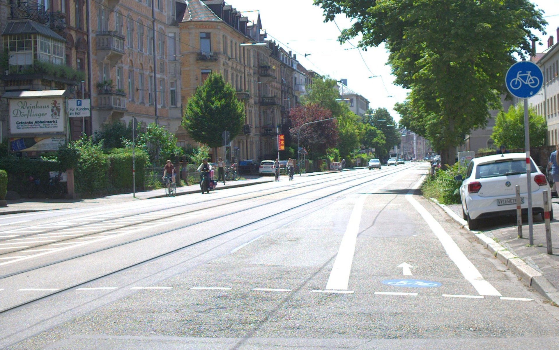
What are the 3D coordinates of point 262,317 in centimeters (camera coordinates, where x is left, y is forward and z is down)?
(15, 978, 142)

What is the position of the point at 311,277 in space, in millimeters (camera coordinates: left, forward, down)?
(-433, 12936, 1365)

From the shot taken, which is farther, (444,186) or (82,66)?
(82,66)

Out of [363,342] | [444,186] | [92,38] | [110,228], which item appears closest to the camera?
[363,342]

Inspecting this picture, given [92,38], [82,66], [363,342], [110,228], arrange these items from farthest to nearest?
[92,38]
[82,66]
[110,228]
[363,342]

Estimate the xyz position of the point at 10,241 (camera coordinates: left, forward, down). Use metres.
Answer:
(5.48, 20.42, 1.43)

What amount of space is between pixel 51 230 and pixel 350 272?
11662 millimetres

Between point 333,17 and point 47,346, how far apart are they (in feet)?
127

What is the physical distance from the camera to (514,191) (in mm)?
19836

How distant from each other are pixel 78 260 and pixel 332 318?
7.35 metres

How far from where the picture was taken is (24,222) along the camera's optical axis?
88.1ft

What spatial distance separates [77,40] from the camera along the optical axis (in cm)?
5921

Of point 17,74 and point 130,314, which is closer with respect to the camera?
point 130,314

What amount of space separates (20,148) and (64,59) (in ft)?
32.0

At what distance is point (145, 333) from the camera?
8.93 metres

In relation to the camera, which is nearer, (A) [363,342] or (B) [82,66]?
(A) [363,342]

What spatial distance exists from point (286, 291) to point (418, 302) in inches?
64.7

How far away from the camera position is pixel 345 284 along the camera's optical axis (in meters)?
12.3

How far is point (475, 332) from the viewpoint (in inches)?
358

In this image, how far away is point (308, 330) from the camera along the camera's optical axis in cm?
915

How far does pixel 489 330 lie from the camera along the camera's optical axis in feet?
30.2

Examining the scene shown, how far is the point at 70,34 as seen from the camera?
53.4m

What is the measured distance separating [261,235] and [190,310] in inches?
363
